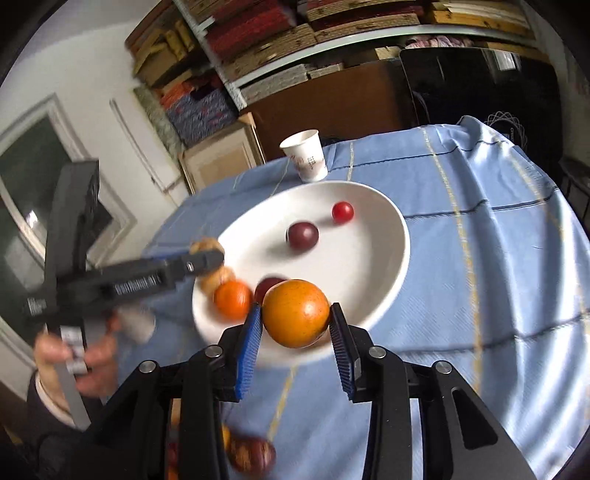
Depth ordering question: the surface at (329, 393) in front of the orange fruit seen at (296, 313) relative to the camera?

No.

Tell me how far it is between the surface at (145, 191) and the orange fruit seen at (296, 313). (Unit: millimetres)

Around 1577 millimetres.

Is the surface at (425, 322) less than 70 millimetres away from where the picture was taken?

No.

